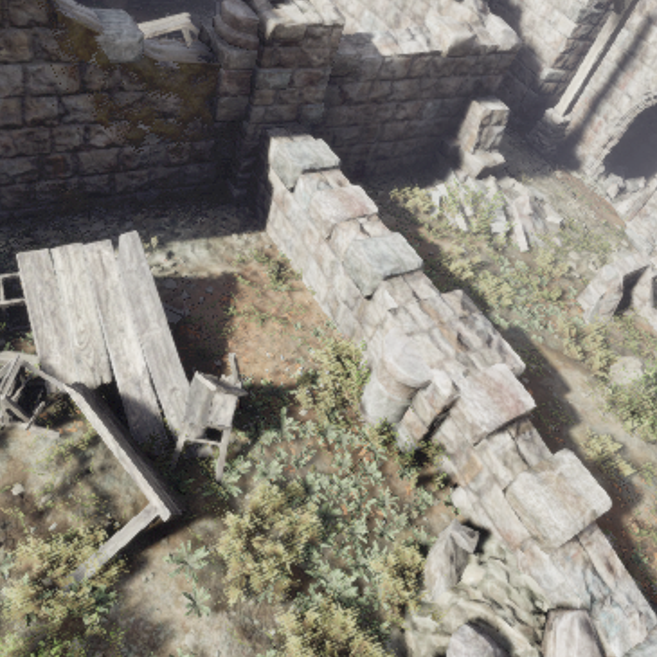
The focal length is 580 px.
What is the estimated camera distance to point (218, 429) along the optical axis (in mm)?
6688

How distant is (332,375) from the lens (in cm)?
781

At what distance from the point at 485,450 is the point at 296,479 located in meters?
2.15

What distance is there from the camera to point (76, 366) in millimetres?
6768

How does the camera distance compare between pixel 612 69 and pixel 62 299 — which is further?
pixel 612 69

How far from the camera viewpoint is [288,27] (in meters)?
7.71

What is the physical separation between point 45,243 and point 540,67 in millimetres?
13153

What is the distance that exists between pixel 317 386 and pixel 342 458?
1.00 meters

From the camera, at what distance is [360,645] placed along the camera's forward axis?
19.4ft

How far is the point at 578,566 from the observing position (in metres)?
6.21

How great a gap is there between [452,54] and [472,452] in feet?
23.9

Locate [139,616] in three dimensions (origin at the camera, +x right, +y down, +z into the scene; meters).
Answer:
(-1.72, 2.54, 5.69)

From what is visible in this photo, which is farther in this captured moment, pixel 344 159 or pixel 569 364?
pixel 344 159

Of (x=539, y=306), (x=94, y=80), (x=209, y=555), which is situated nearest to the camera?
(x=209, y=555)

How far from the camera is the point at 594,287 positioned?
10.2 metres

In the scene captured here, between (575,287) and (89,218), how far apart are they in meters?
8.75

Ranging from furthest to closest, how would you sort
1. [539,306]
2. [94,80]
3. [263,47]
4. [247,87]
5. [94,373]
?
[539,306] → [247,87] → [263,47] → [94,80] → [94,373]

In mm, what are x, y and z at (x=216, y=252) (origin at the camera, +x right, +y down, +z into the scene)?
(-1803, -1265, 9166)

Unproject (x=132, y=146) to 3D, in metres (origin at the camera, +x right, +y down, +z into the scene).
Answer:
(-3.02, -2.82, 8.48)

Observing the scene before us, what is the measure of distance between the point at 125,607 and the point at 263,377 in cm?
298

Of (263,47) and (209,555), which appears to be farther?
(263,47)

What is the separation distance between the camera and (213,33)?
8.02m

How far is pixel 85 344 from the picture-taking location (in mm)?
6860
